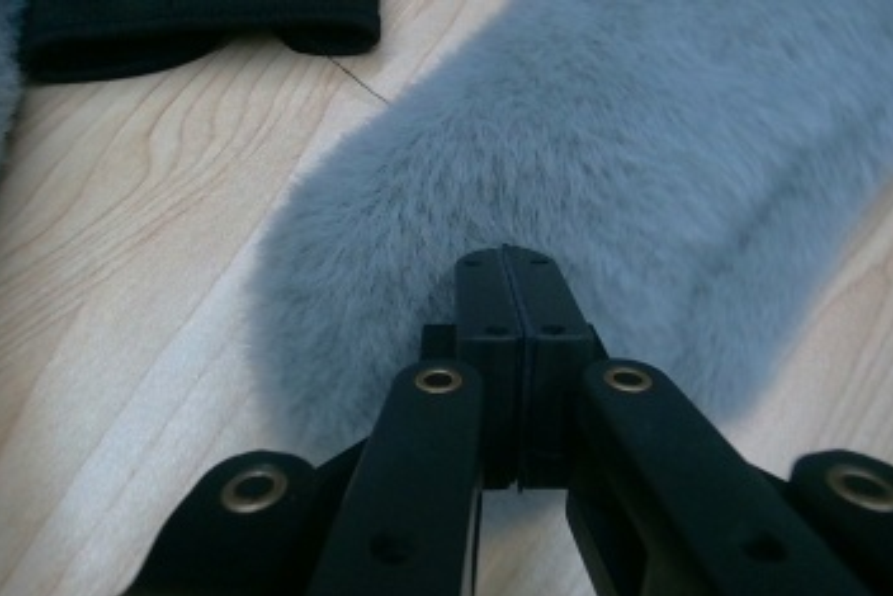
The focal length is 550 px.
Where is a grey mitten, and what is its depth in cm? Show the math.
Pixel: (663, 140)
Opposite edges: (264, 240), (878, 185)
Size in the image = √((878 - 264)² + (240 - 185)²) = 616 px
True size ≈ 15.2 cm
Distance = focal length × true size / size in the image = 550 × 15.2 / 616 = 13.6 cm
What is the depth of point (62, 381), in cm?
11.7
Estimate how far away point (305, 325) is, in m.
0.116
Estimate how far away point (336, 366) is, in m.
0.106
